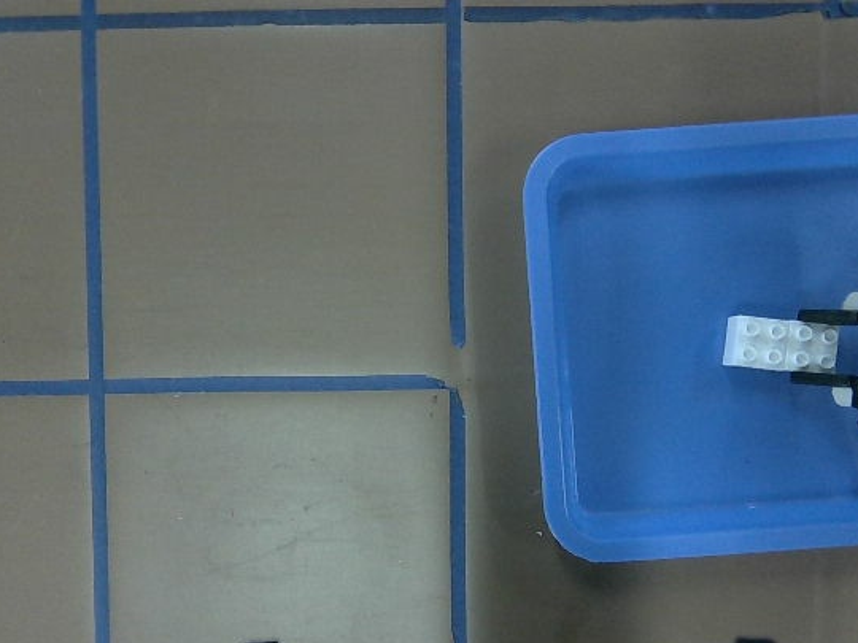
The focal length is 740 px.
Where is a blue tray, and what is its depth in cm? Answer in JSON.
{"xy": [680, 229], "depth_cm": 46.7}
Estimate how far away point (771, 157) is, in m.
0.461
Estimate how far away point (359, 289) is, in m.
0.474
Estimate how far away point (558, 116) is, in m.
0.461
